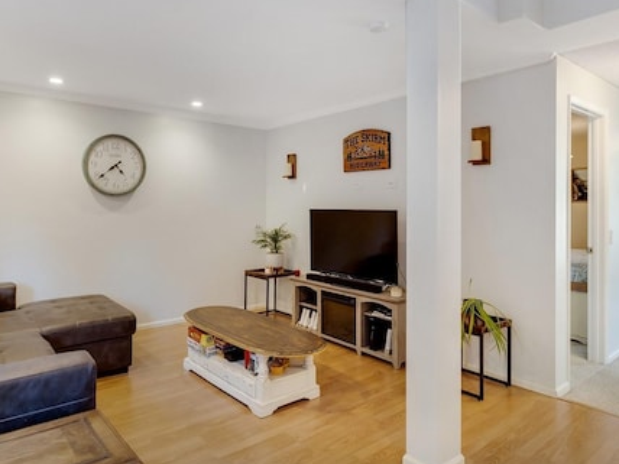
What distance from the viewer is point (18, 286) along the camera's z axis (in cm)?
378

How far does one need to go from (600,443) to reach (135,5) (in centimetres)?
346

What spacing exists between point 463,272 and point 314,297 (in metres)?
1.74

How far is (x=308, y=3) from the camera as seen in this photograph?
225cm

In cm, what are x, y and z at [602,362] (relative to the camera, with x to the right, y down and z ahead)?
(240, 106, 372)

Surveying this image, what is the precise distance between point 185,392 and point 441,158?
2.30m

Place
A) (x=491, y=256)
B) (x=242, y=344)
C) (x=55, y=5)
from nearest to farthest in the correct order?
(x=55, y=5), (x=242, y=344), (x=491, y=256)

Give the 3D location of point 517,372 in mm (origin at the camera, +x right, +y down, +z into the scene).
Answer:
(1490, 1008, 3237)

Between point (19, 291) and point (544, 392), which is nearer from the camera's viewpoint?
point (544, 392)

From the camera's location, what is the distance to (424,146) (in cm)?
209

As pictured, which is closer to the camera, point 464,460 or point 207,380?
point 464,460

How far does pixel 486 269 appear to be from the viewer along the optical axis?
11.0 feet

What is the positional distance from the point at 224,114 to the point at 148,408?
10.6 ft

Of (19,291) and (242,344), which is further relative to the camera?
(19,291)

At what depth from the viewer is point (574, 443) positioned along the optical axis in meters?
2.47

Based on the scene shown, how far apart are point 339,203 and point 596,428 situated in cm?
283

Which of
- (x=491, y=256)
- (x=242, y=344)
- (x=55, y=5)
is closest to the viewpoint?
(x=55, y=5)

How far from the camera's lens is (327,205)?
4.78 metres

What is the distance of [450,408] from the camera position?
7.12 ft

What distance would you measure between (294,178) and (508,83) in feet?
8.50

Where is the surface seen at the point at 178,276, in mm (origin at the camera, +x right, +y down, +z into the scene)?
(-1466, 497, 4816)

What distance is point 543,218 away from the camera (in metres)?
3.03

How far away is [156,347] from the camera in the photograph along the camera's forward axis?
3.97m
